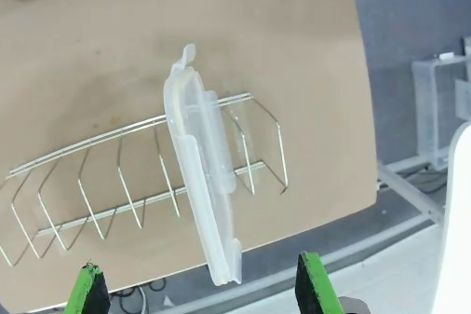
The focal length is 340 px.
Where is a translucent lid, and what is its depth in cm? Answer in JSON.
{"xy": [206, 186], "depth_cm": 23.4}
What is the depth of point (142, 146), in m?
0.377
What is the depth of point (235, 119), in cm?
38.0
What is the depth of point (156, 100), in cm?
35.8
